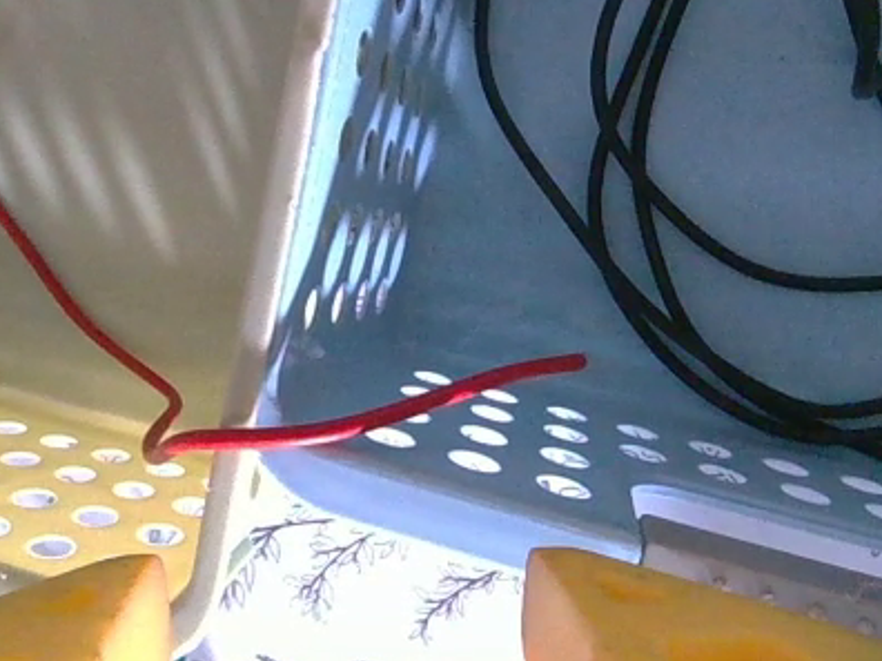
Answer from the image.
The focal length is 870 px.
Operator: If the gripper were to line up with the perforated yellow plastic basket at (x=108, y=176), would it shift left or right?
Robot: left
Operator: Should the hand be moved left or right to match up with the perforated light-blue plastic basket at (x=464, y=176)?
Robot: right
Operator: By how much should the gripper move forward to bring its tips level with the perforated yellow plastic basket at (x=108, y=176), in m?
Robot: 0.151
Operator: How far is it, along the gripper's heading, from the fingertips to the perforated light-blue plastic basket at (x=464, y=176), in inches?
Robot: 5.0
